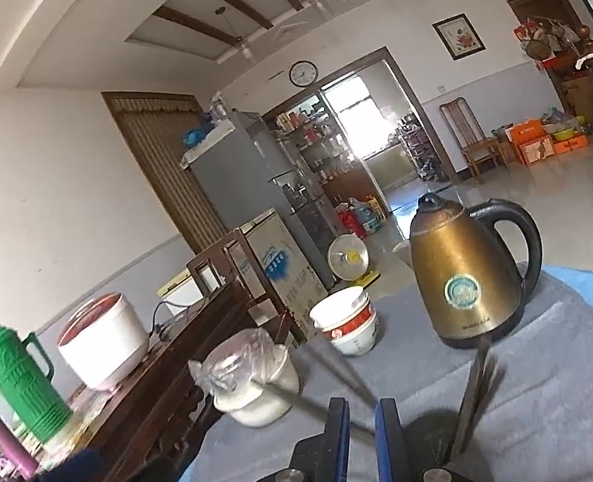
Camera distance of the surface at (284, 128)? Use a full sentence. From the viewpoint of this photo, the surface at (284, 128) is 4.78 m away.
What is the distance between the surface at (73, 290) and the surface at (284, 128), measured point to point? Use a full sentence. Going straight from the surface at (73, 290) to the surface at (284, 128) covers 3.69 m.
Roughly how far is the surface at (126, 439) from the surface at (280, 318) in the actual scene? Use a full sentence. The surface at (280, 318) lies at a distance from the surface at (126, 439) of about 1.18 m.
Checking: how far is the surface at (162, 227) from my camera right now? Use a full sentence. The surface at (162, 227) is at a depth of 2.60 m.
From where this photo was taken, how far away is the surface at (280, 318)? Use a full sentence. The surface at (280, 318) sits 1.73 m from the camera.
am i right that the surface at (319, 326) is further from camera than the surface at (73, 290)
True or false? false
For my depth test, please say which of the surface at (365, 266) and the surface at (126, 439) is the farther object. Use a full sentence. Of the surface at (365, 266) and the surface at (126, 439), the one with the larger depth is the surface at (365, 266).
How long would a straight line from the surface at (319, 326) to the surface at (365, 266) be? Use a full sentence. The distance from the surface at (319, 326) to the surface at (365, 266) is 2.20 m.
